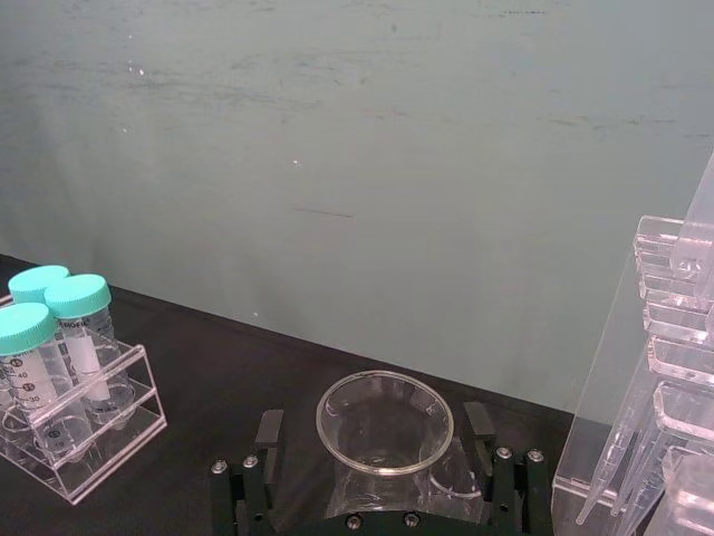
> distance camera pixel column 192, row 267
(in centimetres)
Relative to the camera, pixel column 192, row 267 sits at a depth of 100.2 cm.
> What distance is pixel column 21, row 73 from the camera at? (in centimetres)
From where the picture was taken, pixel column 21, row 73 is about 92.4 cm away.
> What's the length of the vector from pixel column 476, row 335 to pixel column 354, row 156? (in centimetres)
The direct distance between pixel column 476, row 335 and pixel column 354, row 156 works out to 37.7 cm.
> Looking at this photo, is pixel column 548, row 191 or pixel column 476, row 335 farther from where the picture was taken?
Of pixel column 548, row 191 and pixel column 476, row 335, the more remote from the camera is pixel column 476, row 335.
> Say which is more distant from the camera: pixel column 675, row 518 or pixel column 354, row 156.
Between pixel column 675, row 518 and pixel column 354, row 156, the greater distance from the camera belongs to pixel column 354, row 156.
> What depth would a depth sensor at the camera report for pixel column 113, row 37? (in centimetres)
Measured from the camera, pixel column 113, row 37 is 79.5 cm away.
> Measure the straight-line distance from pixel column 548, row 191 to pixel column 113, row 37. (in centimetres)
Pixel column 548, row 191 and pixel column 113, row 37 sit about 80.0 cm from each other.
